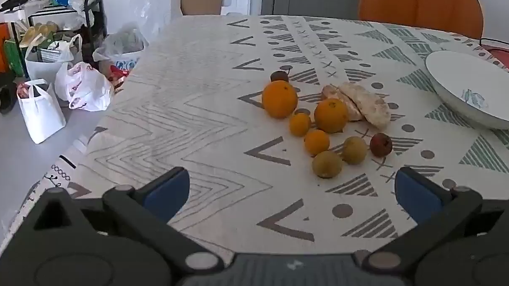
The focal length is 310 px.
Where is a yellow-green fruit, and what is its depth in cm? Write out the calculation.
Location: (328, 164)
Edges: (327, 150), (327, 178)
Size in pixels = 178 - 150 = 28 px
Real size ≈ 2.6 cm
Depth = focal length * real size / size in pixels = 310 * 2.6 / 28 = 28.8 cm
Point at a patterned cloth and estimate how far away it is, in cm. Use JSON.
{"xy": [188, 108], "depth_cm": 34.8}
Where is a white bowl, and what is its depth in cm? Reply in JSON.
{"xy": [477, 89], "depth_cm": 46.7}
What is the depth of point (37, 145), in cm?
113.1
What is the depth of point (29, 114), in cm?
103.7
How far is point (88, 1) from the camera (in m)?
1.418
